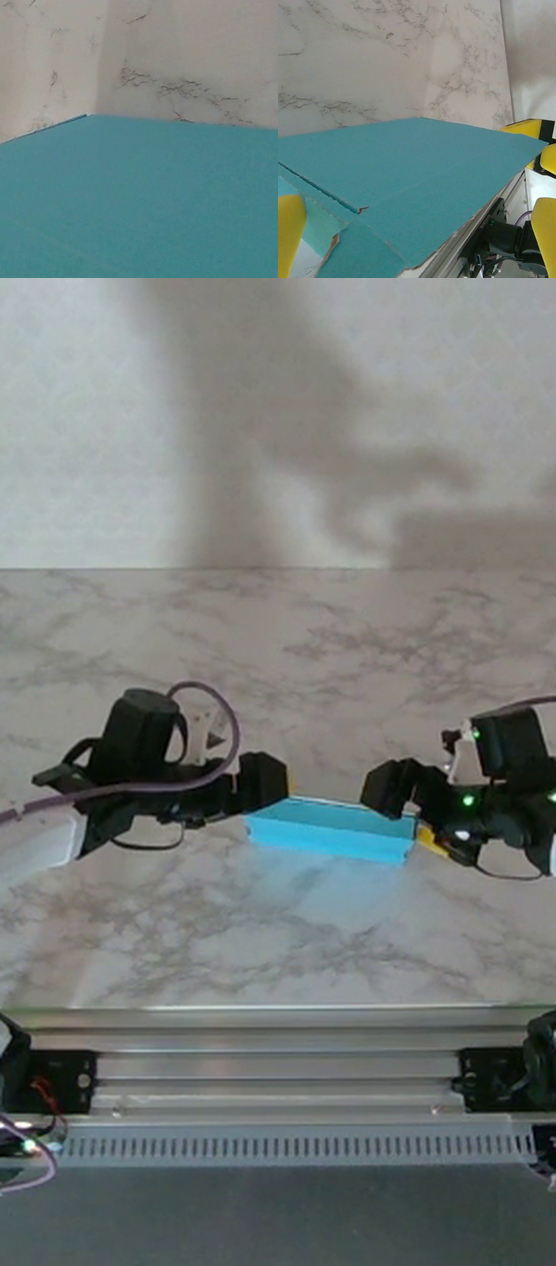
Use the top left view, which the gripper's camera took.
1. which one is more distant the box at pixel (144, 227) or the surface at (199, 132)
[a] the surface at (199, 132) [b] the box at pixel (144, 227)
[a]
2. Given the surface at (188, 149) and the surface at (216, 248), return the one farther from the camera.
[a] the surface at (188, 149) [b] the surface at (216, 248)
[a]
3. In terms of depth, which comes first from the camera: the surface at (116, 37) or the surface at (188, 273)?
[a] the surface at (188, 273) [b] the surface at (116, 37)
[a]
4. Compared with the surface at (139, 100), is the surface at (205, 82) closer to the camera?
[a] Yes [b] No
[a]
